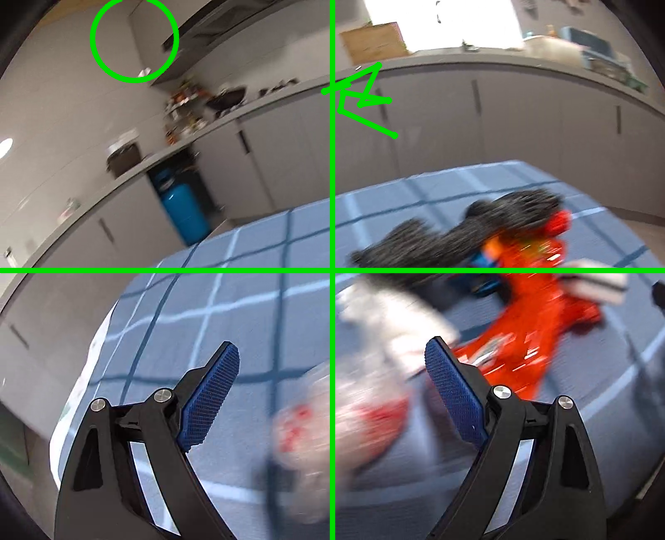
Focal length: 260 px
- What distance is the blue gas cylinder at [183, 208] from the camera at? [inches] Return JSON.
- {"result_in": 59.8}
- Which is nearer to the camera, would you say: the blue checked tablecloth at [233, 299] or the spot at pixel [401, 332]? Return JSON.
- {"result": "spot at pixel [401, 332]"}
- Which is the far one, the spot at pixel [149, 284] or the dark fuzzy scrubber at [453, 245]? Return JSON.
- {"result": "spot at pixel [149, 284]"}
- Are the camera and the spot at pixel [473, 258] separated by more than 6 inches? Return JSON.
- {"result": true}
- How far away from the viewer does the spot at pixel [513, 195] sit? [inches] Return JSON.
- {"result_in": 8.4}
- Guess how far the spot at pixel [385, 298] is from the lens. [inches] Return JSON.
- {"result_in": 7.9}
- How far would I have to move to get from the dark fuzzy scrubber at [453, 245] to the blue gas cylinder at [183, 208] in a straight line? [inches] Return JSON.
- {"result_in": 70.2}
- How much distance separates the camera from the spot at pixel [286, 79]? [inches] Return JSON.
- {"result_in": 56.9}
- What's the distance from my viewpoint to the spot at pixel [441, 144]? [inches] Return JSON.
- {"result_in": 38.7}
